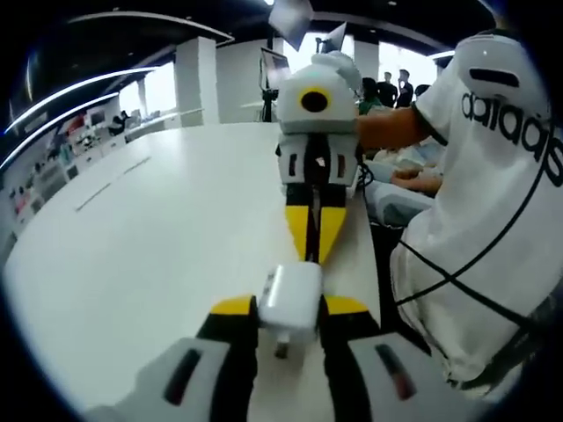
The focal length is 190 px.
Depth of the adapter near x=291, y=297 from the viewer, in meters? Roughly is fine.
From the lens, the adapter near x=291, y=297 is about 0.10 m away.

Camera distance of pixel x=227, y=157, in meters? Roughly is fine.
The camera is separated from pixel x=227, y=157 by 0.39 m.

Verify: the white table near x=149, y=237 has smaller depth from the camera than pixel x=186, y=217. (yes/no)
Yes.

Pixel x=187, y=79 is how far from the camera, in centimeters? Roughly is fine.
From where the picture was taken, pixel x=187, y=79 is about 302 cm away.

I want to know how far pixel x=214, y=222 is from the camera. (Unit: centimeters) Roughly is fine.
Pixel x=214, y=222 lies at roughly 21 cm from the camera.

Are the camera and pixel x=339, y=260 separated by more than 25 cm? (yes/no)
No.

